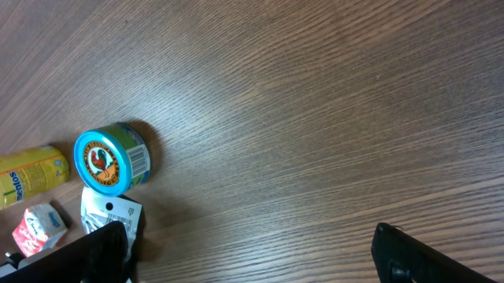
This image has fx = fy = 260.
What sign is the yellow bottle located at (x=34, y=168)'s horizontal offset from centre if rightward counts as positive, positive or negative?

Negative

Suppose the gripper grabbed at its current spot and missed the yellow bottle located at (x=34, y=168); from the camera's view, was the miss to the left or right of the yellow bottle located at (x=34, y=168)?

Right

